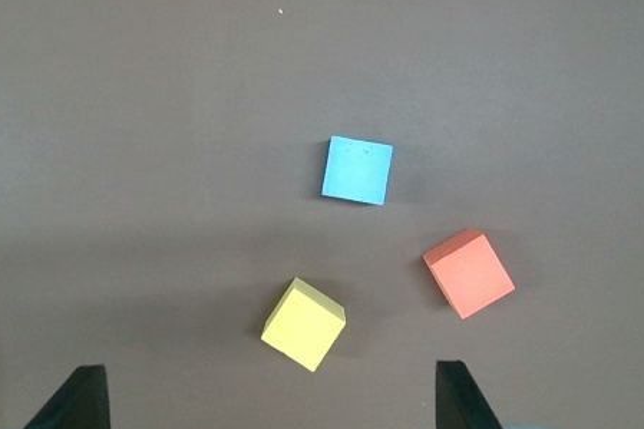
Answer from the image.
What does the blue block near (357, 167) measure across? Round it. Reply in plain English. About 6 cm.
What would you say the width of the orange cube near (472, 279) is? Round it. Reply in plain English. About 6 cm across.
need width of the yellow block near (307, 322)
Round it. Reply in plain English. Around 6 cm across.
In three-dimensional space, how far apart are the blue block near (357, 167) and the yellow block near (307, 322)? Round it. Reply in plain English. Somewhere around 16 cm.
